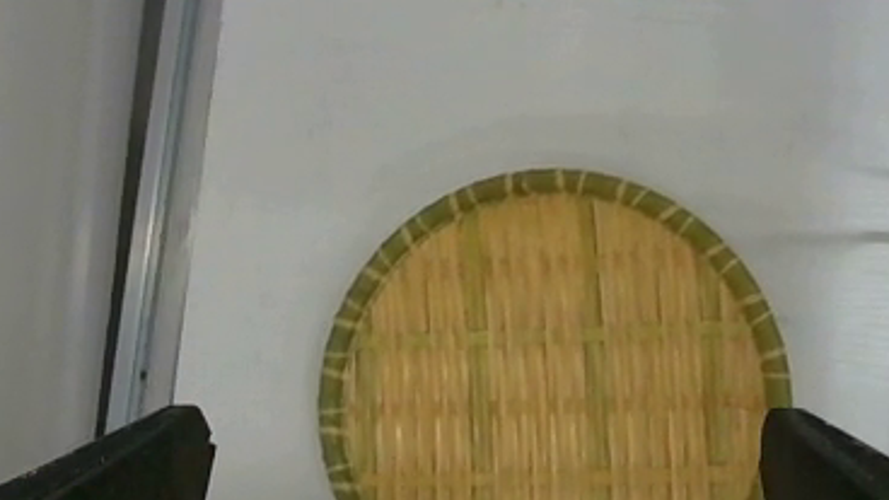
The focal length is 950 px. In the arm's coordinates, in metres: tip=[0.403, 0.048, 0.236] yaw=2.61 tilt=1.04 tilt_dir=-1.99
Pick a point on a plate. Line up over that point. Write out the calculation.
Plate: at (552, 407)
Going straight down, the gripper lands at: (620, 443)
Offset right in the picture ~ -0.026 m
Offset up in the picture ~ 0.014 m
Picture right, in the arm's axes = (cos(yaw), sin(yaw)) = (cos(2.61), sin(2.61)) = (-0.862, 0.507)
Picture up, in the arm's axes = (-sin(yaw), cos(yaw)) = (-0.507, -0.862)
Move = offset right * picture right + offset up * picture up = -0.026 * (-0.862, 0.507) + 0.014 * (-0.507, -0.862) = (0.015, -0.025) m
Goal = tip + move = (0.403, 0.048) + (0.015, -0.025) = (0.418, 0.023) m
Length of the move = sqrt(0.015**2 + (-0.025)**2) = 0.029 m
Lined up already (within 0.02 m)? 0.029 >= 0.02, so no
